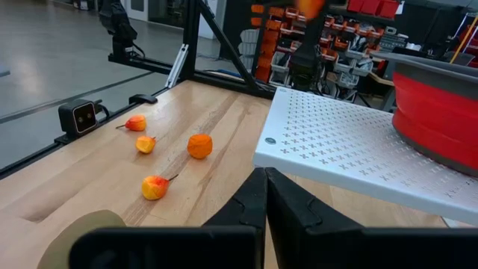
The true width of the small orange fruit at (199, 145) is 1.6 inches.
